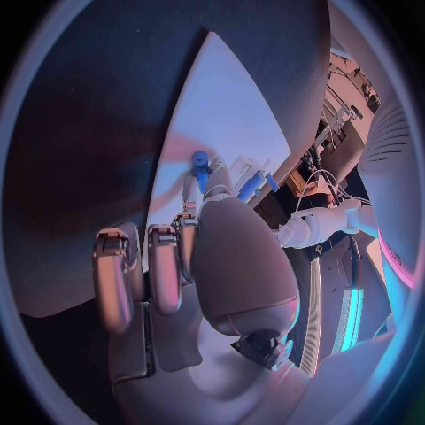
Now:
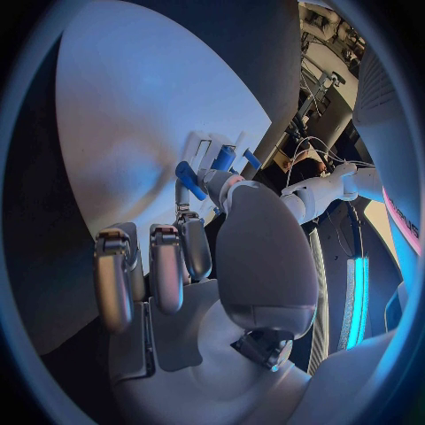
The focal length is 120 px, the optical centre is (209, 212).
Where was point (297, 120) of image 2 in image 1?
[312, 150]
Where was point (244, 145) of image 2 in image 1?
[268, 169]
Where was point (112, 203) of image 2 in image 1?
[176, 193]
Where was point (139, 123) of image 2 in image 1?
[216, 143]
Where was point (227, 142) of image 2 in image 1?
[260, 168]
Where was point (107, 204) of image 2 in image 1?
[172, 194]
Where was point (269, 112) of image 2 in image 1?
[289, 142]
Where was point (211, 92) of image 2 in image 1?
[258, 131]
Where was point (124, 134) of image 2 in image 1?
[206, 148]
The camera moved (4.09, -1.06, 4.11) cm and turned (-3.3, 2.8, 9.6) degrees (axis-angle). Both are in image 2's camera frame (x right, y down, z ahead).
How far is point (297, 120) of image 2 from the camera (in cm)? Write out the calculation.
Same point in image 1: (312, 150)
Lens distortion: too large to triangulate
Depth by eye ≈ 54.6 cm
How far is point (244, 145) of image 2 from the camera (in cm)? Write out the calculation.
Same point in image 1: (268, 169)
Lens distortion: too large to triangulate
Depth by eye ≈ 22.9 cm
